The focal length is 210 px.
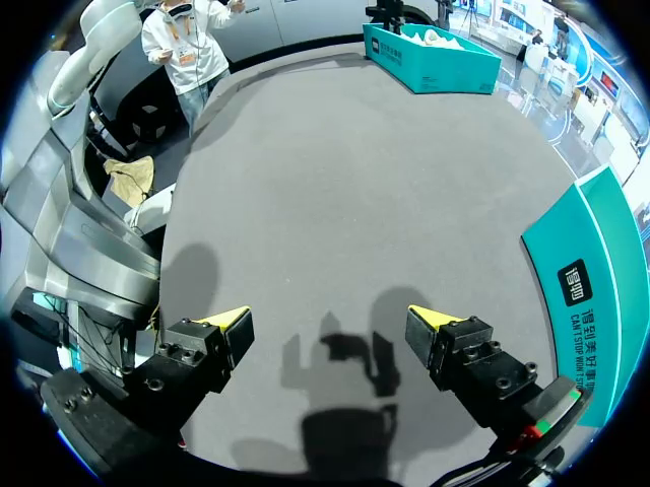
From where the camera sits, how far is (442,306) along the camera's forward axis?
0.225 meters

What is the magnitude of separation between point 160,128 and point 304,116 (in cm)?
318.5

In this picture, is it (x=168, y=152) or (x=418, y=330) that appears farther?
(x=168, y=152)

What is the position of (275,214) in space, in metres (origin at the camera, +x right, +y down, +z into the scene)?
(-0.081, -0.029, 0.319)

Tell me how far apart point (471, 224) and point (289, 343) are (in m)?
0.294

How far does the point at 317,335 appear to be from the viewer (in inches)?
9.24

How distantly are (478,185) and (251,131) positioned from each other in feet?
1.574

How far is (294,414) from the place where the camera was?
0.623 feet

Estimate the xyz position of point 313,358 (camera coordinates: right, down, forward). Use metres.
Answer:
(-0.019, 0.147, 0.222)

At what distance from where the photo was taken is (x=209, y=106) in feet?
1.910

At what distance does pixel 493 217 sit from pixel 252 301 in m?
0.373

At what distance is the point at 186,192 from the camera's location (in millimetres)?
386

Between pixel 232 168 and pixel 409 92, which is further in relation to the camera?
pixel 409 92

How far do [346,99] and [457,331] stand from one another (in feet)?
1.681

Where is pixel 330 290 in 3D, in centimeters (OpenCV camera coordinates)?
(0.1, 7.0, 25.7)

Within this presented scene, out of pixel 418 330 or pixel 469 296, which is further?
pixel 469 296

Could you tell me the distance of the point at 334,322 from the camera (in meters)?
0.239

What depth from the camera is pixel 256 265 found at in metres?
0.287

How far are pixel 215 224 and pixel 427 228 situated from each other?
1.087ft

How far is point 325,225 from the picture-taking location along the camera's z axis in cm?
29.8

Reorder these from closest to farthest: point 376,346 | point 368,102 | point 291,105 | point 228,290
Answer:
point 376,346 → point 228,290 → point 368,102 → point 291,105

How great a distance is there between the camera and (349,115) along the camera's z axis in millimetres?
407

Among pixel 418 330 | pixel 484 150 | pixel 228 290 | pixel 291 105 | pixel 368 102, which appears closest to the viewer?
pixel 418 330
